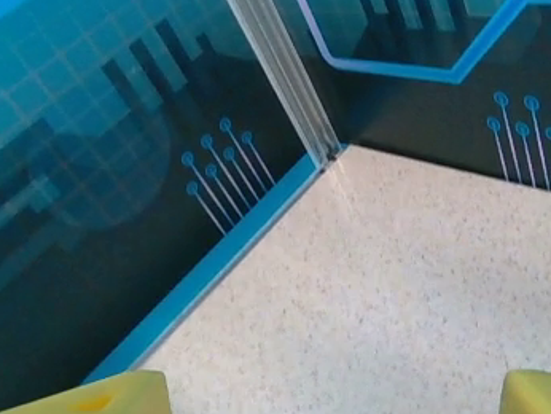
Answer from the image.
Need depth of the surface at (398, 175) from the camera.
0.846 m
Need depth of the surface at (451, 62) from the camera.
0.683 m
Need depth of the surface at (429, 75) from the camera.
0.726 m
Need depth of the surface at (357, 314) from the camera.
0.706 m
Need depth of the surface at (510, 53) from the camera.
0.614 m
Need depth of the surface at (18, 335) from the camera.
0.770 m
